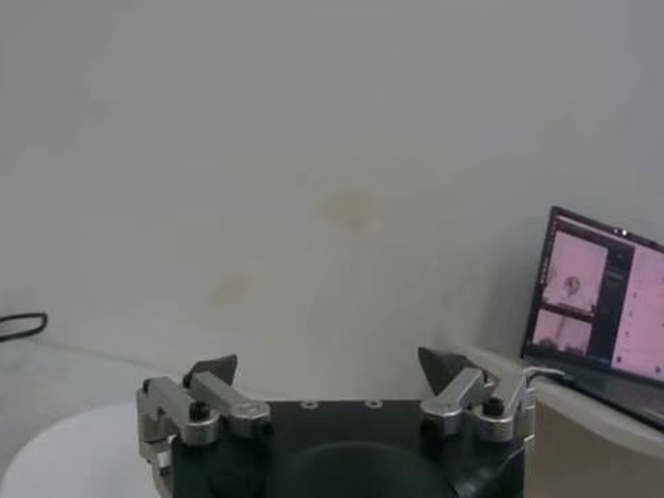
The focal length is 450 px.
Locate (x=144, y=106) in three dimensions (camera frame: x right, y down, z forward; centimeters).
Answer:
(-28.4, -21.5, 65.9)

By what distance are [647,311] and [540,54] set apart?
1.621 ft

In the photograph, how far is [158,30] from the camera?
66.0cm

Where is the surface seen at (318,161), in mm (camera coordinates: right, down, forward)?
(-23, -141, 728)

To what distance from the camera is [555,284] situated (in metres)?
0.750

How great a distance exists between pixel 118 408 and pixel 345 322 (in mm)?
393

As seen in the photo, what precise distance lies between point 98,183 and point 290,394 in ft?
1.471

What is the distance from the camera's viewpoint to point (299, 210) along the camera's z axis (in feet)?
2.375

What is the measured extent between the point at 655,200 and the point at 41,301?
1.115m

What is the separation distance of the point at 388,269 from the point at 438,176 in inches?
7.22

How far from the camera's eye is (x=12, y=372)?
509 mm

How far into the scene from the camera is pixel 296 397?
29.07 inches

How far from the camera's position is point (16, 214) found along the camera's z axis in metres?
0.624

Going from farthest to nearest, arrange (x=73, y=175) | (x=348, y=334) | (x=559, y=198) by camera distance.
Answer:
(x=559, y=198)
(x=348, y=334)
(x=73, y=175)

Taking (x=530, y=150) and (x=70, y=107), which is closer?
(x=70, y=107)

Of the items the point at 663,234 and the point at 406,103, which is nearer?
the point at 406,103

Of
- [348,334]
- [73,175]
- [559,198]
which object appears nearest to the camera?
[73,175]

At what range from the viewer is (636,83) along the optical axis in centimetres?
87.4

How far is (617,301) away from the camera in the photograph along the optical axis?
0.787 meters

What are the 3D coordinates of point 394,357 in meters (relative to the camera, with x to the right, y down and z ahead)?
(0.107, 0.190, 0.781)

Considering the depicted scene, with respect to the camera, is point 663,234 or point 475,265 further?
point 663,234

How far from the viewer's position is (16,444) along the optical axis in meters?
0.380

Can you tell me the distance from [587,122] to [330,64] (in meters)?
0.499
